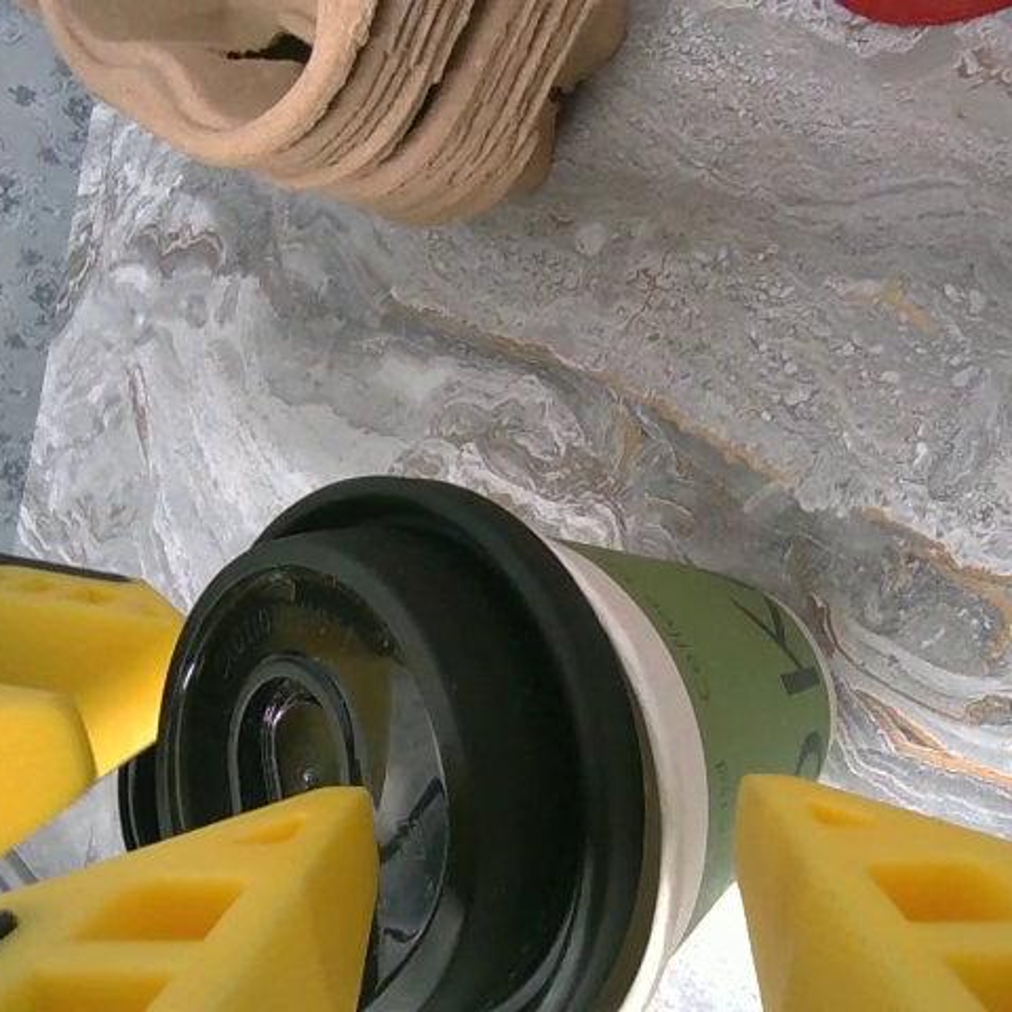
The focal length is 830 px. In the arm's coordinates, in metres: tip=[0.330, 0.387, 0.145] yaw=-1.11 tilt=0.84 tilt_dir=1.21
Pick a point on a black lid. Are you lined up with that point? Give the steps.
Black lid: pixel (399, 644)
Going straight down, the gripper lands at: (596, 805)
Error right in the picture ≈ -0.022 m
Error up in the picture ≈ 0.020 m
Picture right, in the arm's axes = (cos(yaw), sin(yaw)) = (cos(-1.11), sin(-1.11)) = (0.445, -0.896)
Picture up, in the arm's axes = (-sin(yaw), cos(yaw)) = (0.896, 0.445)
Move = error right * picture right + error up * picture up = -0.022 * (0.445, -0.896) + 0.020 * (0.896, 0.445) = (0.008, 0.029) m
Target = tip + move = (0.330, 0.387) + (0.008, 0.029) = (0.338, 0.416) m
Length of the move = sqrt(0.008^2 + 0.029^2) = 0.030 m
Lined up (within 0.02 m)? 0.030 >= 0.02, so no
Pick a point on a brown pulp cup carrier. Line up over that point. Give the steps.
Brown pulp cup carrier: pixel (169, 62)
Going straight down, the gripper lands at: (596, 805)
Error right in the picture ≈ -0.109 m
Error up in the picture ≈ 0.149 m
Picture right, in the arm's axes = (cos(yaw), sin(yaw)) = (cos(-1.11), sin(-1.11)) = (0.445, -0.896)
Picture up, in the arm's axes = (-sin(yaw), cos(yaw)) = (0.896, 0.445)
Move = error right * picture right + error up * picture up = -0.109 * (0.445, -0.896) + 0.149 * (0.896, 0.445) = (0.085, 0.164) m
Target = tip + move = (0.330, 0.387) + (0.085, 0.164) = (0.415, 0.551) m
Length of the move = sqrt(0.085^2 + 0.164^2) = 0.185 m
Lined up already (within 0.02 m)? 0.185 >= 0.02, so no
